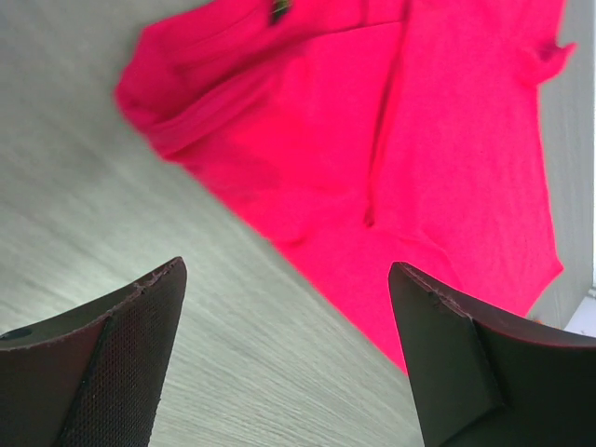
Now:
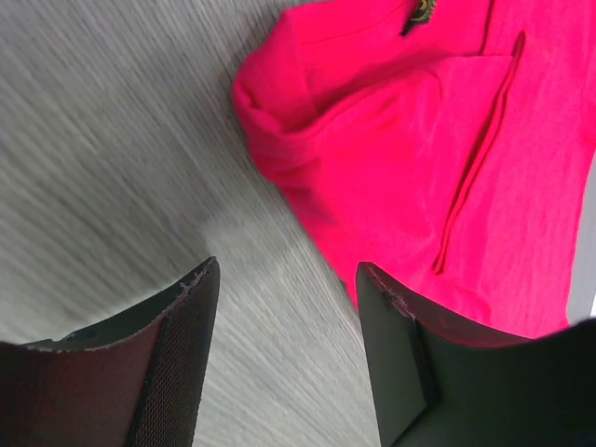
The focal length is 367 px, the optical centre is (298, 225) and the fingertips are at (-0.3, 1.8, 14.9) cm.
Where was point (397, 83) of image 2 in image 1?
[265, 66]
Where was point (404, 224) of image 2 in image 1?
[310, 186]
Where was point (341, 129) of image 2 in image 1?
[214, 112]
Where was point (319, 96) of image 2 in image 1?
[197, 87]
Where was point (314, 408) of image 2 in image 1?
[274, 356]
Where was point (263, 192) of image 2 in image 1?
[168, 171]
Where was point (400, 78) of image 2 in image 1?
[269, 61]
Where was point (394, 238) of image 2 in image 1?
[305, 197]
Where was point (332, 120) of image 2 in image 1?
[203, 106]
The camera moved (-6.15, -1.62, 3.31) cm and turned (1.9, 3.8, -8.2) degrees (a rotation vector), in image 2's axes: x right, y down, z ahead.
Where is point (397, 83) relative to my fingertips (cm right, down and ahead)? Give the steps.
Same point in image 1: (265, 66)
Lens distortion: small
With the camera's turn undone = (265, 66) rotated by (-1.9, -3.8, 8.2) degrees = (263, 75)
Shift in x = 263 - 397 = -134 px
Pixels from centre = 263 - 298 = -35 px
Depth = (focal length * move right - pixels from centre * move ahead) / shift = (367 * (-6.15) - (-35) * 3.31) / (-134) = (-2257.05 - (-115.85)) / (-134) = -2141.2 / (-134) = 16.0 cm
Right of the camera = (x - centre x) * depth / focal length = (397 - 298) * 16.0 / 367 = 4.3 cm
Down from the camera = (y - centre y) * depth / focal length = (83 - 225) * 16.0 / 367 = -6.2 cm
Offset = (right, down, depth) - fingertips = (4.3, -6.2, 16.0) - (-0.3, 1.8, 14.9) = (4.6, -8.0, 1.1) cm
Would closing now pinch that exact spot? no
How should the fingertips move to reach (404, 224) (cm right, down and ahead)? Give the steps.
Same point in image 1: (310, 186)
Lens distortion: small
With the camera's turn undone = (310, 186) rotated by (-1.9, -3.8, 8.2) degrees = (290, 199)
Shift in x = 290 - 404 = -114 px
Pixels from centre = 290 - 298 = -8 px
Depth = (focal length * move right - pixels from centre * move ahead) / shift = (367 * (-6.15) - (-8) * 3.31) / (-114) = (-2257.05 - (-26.48)) / (-114) = -2230.57 / (-114) = 19.6 cm
Right of the camera = (x - centre x) * depth / focal length = (404 - 298) * 19.6 / 367 = 5.7 cm
Down from the camera = (y - centre y) * depth / focal length = (224 - 225) * 19.6 / 367 = -0.1 cm
Offset = (right, down, depth) - fingertips = (5.7, -0.1, 19.6) - (-0.3, 1.8, 14.9) = (6.0, -1.9, 4.7) cm
Would closing now pinch that exact spot? no
